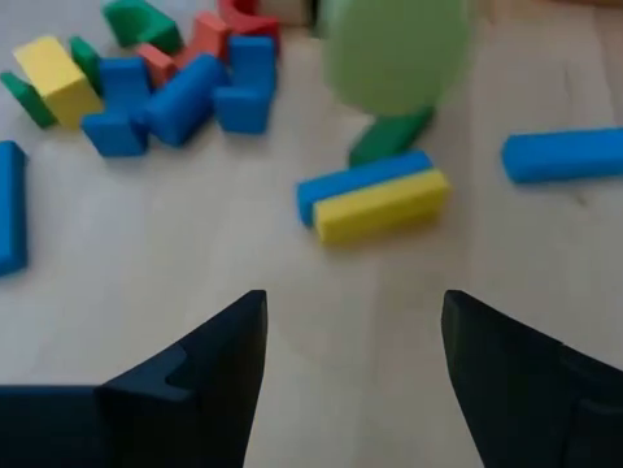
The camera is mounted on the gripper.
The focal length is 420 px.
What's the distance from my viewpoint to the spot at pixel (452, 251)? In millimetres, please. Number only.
233
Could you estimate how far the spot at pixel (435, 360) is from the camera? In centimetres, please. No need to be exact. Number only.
20
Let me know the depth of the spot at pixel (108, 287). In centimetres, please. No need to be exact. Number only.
22
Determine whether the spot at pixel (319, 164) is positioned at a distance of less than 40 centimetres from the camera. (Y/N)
Y.
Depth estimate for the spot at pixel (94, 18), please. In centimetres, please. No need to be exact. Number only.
35
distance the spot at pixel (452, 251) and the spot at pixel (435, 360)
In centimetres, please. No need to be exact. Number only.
6
